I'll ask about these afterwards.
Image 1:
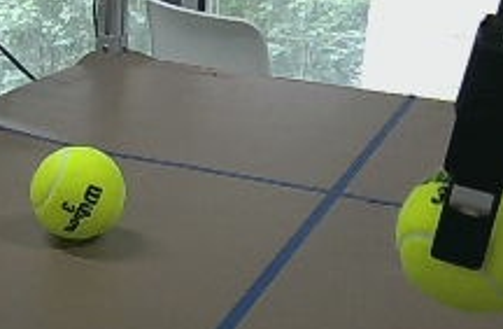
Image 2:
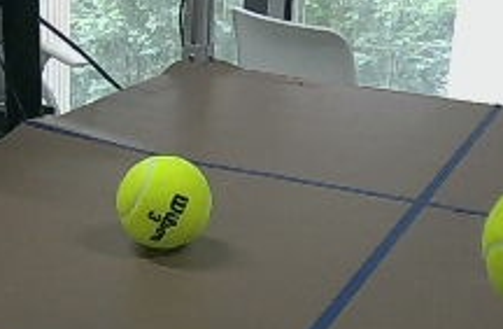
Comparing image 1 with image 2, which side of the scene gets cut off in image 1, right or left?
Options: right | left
left
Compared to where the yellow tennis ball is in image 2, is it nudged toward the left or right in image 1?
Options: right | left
left
